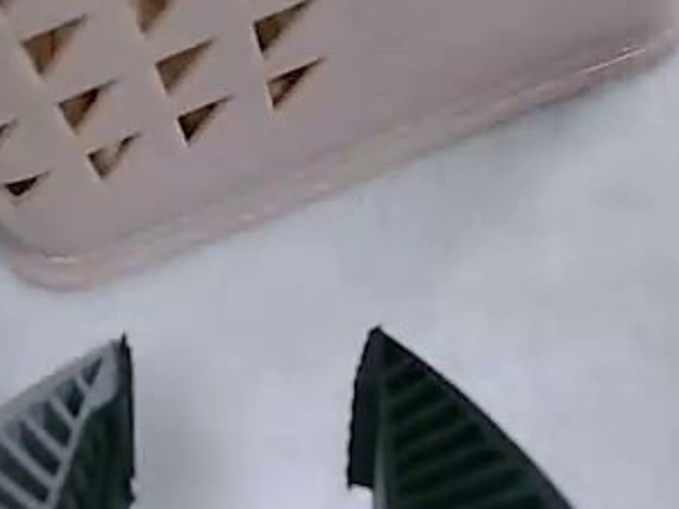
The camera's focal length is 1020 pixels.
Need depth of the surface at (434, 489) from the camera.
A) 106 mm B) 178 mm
A) 106 mm
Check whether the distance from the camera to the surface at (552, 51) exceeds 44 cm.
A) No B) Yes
A) No
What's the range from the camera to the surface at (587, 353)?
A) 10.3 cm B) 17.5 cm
B) 17.5 cm
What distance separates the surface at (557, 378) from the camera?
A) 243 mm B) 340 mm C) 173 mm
C) 173 mm
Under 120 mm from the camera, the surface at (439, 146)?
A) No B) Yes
A) No
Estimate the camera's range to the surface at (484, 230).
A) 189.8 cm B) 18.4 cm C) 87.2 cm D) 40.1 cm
B) 18.4 cm
